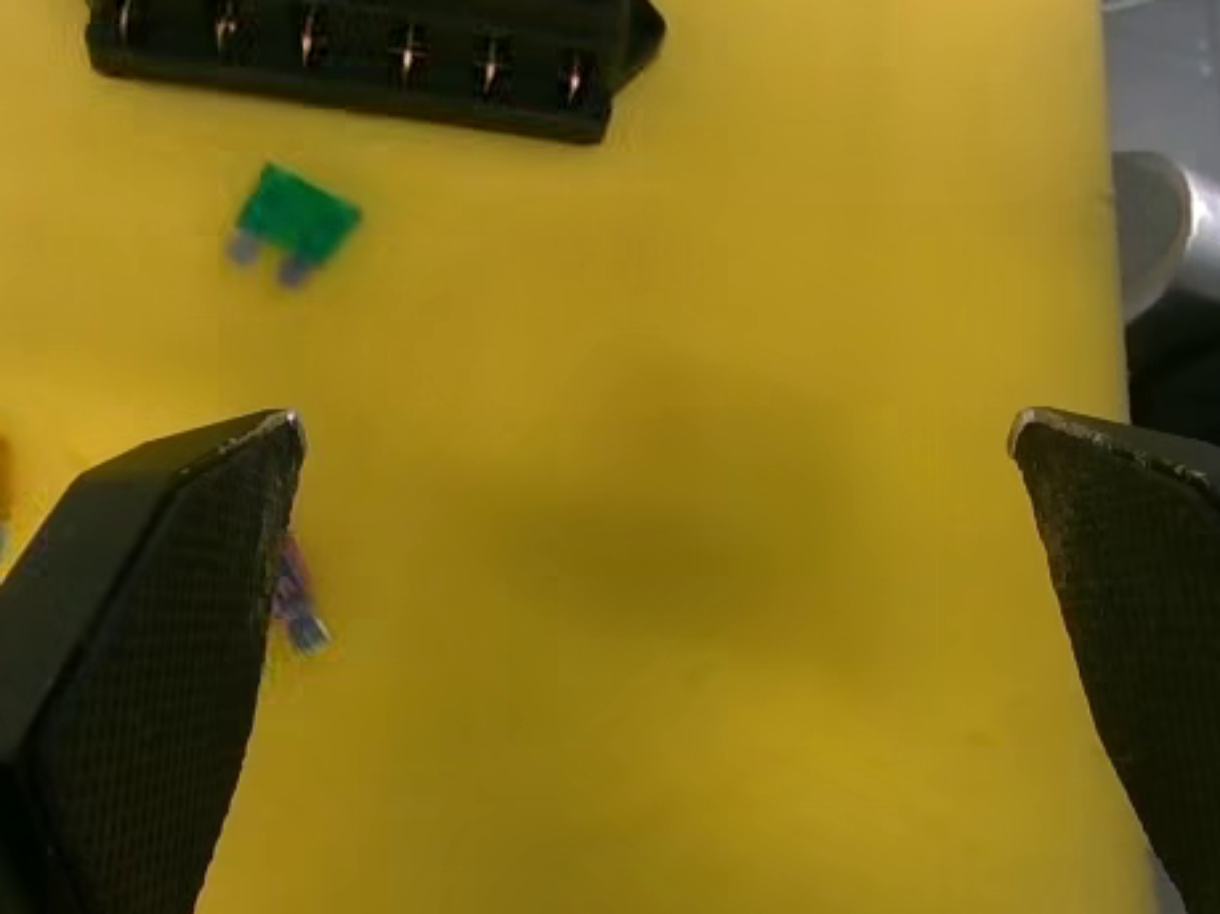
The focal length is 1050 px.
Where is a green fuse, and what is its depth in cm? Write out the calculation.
Location: (288, 216)
Edge pixels: (242, 207), (332, 252)
Size in pixels = sqrt((332 - 242)**2 + (252 - 207)**2) = 101 px
Actual size ~ 1.7 cm
Depth = focal length * actual size / size in pixels = 1050 * 1.7 / 101 = 17.7 cm
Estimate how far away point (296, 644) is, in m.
0.149
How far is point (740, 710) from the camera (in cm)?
15.6
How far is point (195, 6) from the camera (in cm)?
17.6
